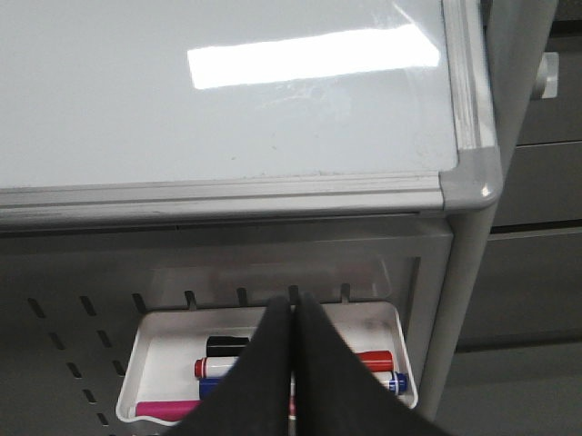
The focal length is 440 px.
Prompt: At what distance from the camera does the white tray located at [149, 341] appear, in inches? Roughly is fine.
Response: 14 inches

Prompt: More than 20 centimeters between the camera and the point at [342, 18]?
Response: yes

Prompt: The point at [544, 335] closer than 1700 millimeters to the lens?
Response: yes

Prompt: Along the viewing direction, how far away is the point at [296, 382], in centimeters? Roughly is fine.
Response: 9 centimeters

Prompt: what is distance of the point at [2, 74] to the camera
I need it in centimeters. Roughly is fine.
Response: 24 centimeters

